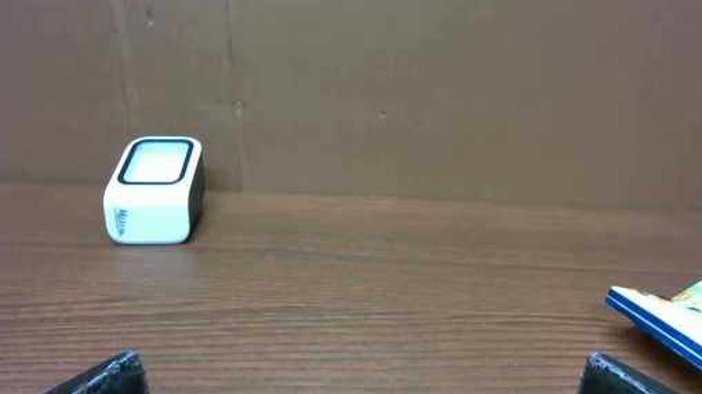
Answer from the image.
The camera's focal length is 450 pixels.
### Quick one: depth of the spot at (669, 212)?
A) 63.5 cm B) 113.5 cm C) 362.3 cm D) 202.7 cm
A

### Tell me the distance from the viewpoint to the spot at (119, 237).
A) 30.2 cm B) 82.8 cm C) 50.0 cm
C

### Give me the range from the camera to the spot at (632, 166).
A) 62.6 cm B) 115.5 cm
A

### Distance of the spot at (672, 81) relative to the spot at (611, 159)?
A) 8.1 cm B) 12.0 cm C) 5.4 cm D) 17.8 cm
B

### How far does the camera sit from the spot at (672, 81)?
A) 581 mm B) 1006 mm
A

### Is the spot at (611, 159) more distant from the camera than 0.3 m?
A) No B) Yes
B

